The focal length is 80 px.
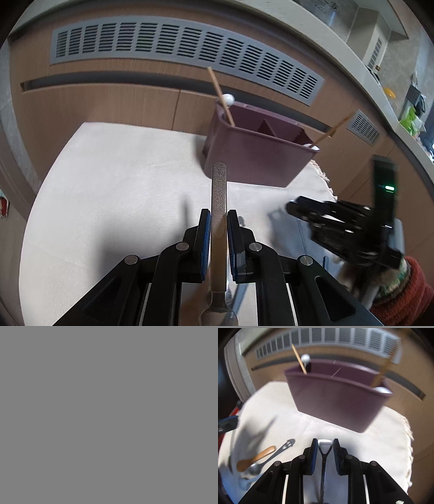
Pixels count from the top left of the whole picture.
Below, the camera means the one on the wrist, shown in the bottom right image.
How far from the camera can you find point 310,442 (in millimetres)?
150

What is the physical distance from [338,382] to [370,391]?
1.61 inches

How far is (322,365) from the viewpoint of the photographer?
153 millimetres

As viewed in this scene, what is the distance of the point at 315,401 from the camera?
0.14 m

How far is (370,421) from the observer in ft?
0.40

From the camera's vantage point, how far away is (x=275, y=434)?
0.519 ft

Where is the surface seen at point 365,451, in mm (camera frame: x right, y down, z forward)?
(77, 59, 136)

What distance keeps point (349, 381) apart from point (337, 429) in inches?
4.01

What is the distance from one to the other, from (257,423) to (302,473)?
0.20 m

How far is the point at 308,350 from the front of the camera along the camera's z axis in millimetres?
175

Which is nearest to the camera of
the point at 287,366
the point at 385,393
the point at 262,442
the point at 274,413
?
the point at 385,393

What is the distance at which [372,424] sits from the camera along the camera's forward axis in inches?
6.85

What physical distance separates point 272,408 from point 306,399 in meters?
0.13

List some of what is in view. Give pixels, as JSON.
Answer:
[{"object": "little shovel-shaped spoon", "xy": [324, 450]}]

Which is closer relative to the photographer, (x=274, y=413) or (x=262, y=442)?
(x=262, y=442)

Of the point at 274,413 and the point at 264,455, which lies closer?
the point at 264,455

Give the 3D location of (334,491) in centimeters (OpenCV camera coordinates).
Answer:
(1.4, 11.3, 9.5)

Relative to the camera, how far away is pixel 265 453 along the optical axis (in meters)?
0.12
